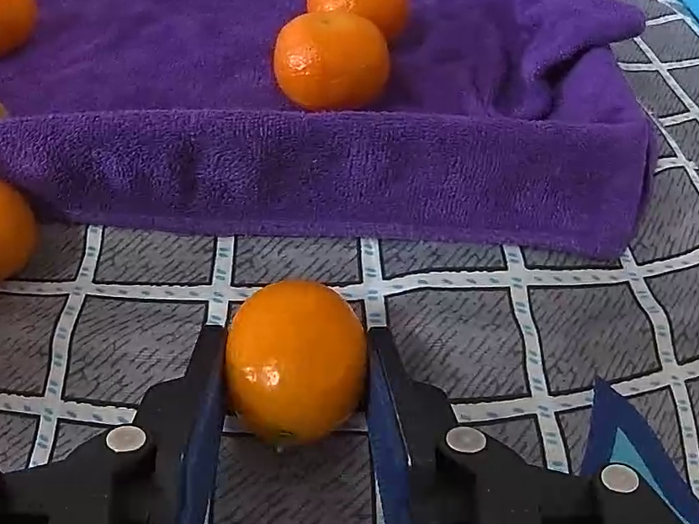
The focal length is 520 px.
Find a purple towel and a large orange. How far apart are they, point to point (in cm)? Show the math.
Purple towel: at (171, 45), depth ≈ 21.4 cm
Large orange: at (297, 341), depth ≈ 10.0 cm
Gap across the image ≈ 11.2 cm
Depth gap = 21.4 - 10.0 = 11.4 cm
Total distance = √(gap across the image² + depth gap²) = √(11.2² + 11.4²) = 16.0 cm
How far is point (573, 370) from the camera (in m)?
0.118
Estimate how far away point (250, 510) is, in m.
0.100
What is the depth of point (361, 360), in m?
0.104
